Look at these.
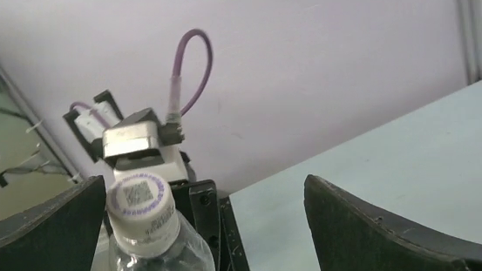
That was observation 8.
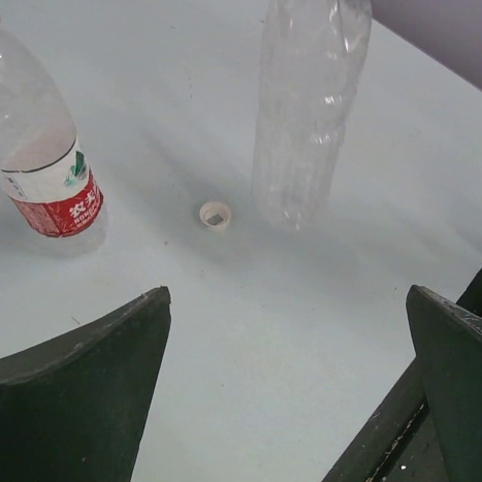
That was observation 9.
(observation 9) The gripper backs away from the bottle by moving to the right.
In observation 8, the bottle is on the left.
